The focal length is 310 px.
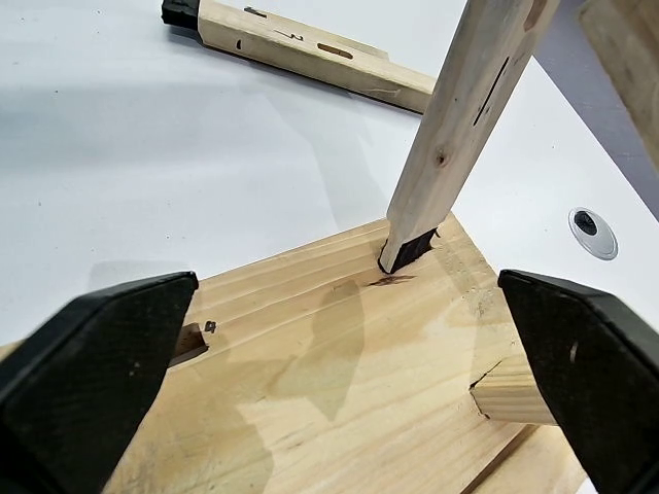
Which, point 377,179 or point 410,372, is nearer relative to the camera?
point 410,372

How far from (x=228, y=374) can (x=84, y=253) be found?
0.100m

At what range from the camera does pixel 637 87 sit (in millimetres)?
85

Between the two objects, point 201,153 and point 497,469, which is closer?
point 497,469

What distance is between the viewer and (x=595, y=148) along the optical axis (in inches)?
15.25

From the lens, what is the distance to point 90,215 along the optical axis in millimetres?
166

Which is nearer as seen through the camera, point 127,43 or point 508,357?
point 508,357

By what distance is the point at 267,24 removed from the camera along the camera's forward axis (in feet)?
0.831

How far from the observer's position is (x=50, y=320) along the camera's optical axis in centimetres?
5.8

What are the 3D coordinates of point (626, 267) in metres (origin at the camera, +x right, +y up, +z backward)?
(0.271, -0.005, -0.299)

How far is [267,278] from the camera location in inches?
6.06

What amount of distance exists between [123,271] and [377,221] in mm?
140

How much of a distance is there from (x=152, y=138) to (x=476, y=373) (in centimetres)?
23.8

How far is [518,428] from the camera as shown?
162 millimetres

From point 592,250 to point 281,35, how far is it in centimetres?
33.2

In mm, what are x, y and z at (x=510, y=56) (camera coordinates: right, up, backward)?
(56, 70, -105)

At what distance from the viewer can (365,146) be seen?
0.256m

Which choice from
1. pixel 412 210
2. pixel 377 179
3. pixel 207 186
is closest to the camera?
pixel 412 210

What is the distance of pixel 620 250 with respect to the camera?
1.007 ft

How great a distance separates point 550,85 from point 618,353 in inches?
19.88

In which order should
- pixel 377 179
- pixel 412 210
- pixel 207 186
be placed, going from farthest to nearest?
1. pixel 377 179
2. pixel 207 186
3. pixel 412 210

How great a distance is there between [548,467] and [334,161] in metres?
0.229

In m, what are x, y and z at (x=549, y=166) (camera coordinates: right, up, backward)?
(0.219, 0.102, -0.334)
